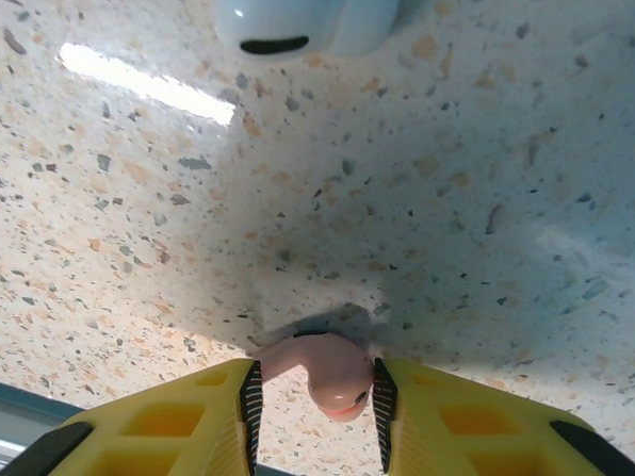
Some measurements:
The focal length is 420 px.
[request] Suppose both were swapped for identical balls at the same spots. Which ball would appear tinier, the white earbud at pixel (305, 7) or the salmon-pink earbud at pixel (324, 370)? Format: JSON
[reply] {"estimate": "the salmon-pink earbud"}
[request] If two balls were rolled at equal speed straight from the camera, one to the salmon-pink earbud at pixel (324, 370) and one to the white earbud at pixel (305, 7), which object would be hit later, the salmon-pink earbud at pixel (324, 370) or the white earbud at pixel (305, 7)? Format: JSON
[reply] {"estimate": "the salmon-pink earbud"}
